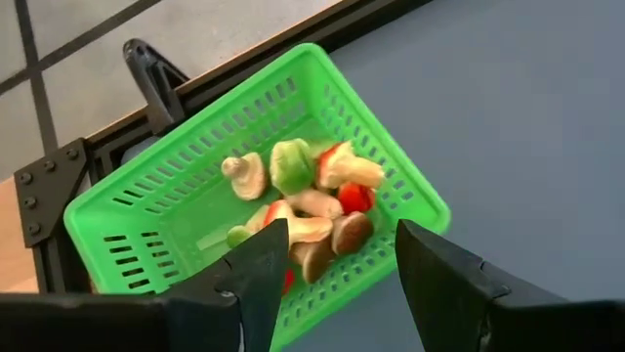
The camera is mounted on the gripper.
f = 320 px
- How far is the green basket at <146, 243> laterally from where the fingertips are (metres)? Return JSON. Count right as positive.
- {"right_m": -0.111}
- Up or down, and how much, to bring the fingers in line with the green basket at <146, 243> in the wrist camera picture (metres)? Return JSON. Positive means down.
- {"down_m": 0.045}
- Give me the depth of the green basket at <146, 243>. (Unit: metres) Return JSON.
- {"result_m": 0.188}
